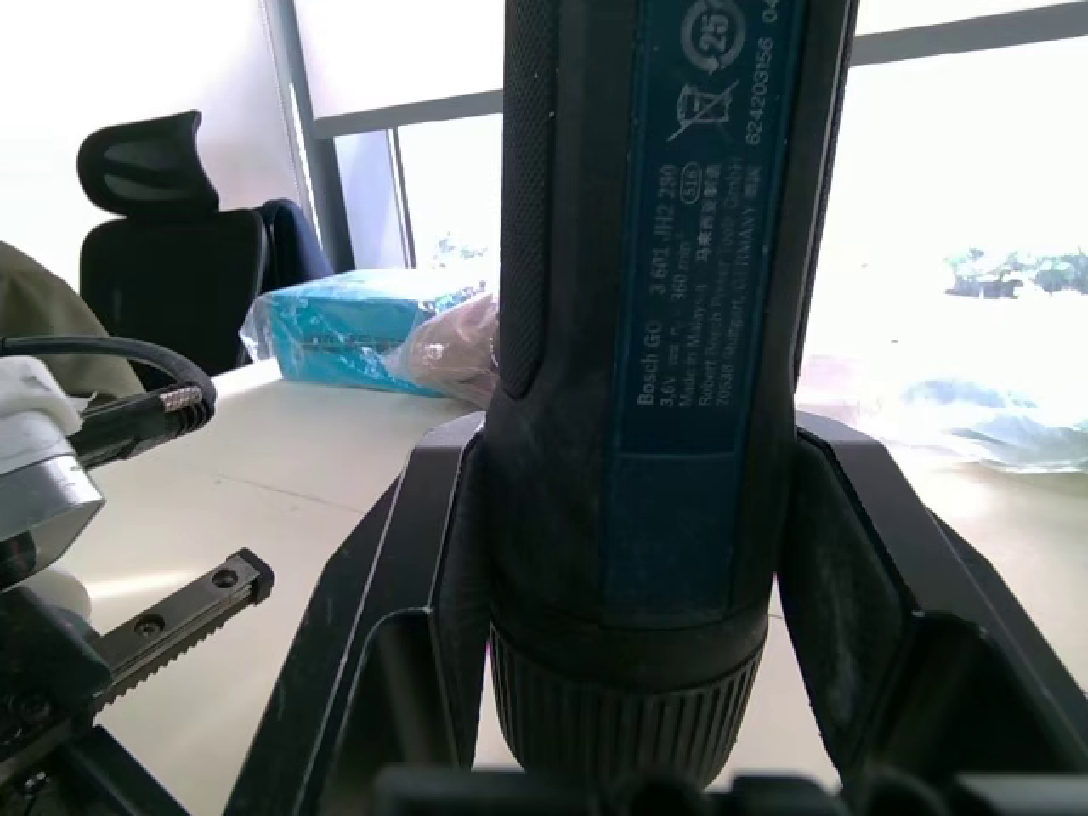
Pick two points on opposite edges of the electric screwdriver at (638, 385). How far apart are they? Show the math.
Physical size ≈ 3.1 cm
Edges: (502, 378), (791, 393)
Apparent size = √((791 − 502)² + (393 − 378)²) = 289 px
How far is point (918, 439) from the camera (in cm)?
38.0
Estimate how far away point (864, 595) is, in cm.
6.2
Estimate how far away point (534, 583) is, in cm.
7.8
